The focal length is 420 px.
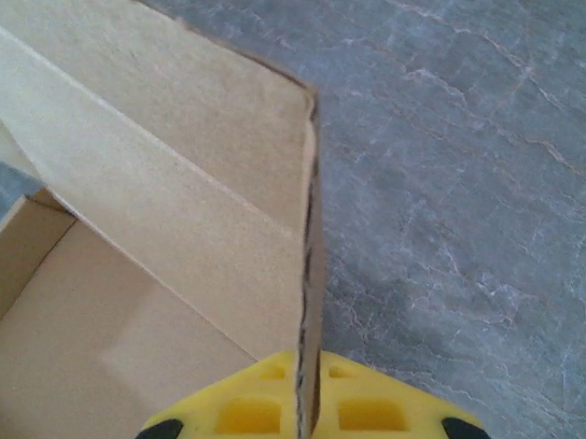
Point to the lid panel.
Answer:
[143,164]

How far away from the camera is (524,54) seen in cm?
25.1

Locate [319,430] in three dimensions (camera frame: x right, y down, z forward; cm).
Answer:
(0.4, 3.1, 6.1)

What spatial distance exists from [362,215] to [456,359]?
9.6 cm

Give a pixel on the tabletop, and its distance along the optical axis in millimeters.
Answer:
(499,174), 241 millimeters

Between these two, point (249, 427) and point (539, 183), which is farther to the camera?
point (539, 183)

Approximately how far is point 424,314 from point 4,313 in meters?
0.267

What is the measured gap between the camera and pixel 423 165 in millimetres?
250

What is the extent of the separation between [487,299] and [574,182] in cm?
8.4

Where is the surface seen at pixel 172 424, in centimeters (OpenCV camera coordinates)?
(-1.8, 3.1, 6.4)

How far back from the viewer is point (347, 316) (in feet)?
0.798

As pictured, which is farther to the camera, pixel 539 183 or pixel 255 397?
pixel 539 183

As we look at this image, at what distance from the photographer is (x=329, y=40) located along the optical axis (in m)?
0.278

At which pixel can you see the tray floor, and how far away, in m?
(57,347), 0.268 m

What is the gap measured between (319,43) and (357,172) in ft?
0.309

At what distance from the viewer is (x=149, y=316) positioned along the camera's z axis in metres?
0.260

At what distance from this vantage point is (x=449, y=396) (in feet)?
0.738

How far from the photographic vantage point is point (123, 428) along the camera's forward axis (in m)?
0.249

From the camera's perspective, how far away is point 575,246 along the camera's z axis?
0.225 meters

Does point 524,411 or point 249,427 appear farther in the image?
point 524,411
